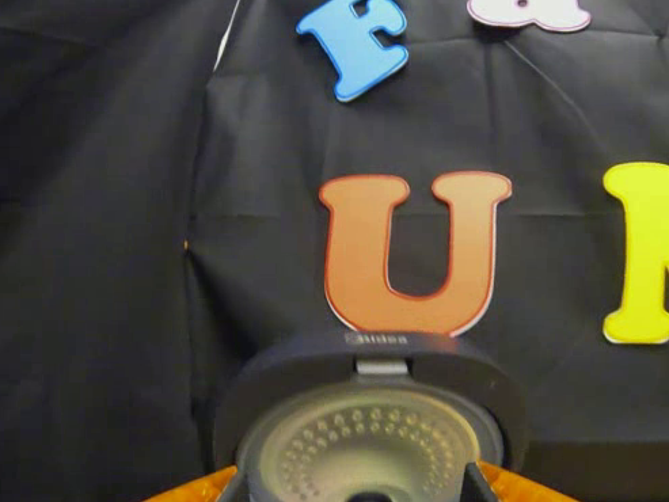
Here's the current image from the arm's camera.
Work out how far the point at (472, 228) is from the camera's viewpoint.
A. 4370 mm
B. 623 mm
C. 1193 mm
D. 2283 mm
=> B
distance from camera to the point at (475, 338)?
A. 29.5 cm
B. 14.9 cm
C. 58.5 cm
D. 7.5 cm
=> C
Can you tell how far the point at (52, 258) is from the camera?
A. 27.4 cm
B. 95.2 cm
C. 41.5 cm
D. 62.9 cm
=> D
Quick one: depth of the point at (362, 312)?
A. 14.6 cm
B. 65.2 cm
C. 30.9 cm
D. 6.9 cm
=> B
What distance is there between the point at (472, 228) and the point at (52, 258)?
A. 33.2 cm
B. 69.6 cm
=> B
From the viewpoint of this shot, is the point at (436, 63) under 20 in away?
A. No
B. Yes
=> A
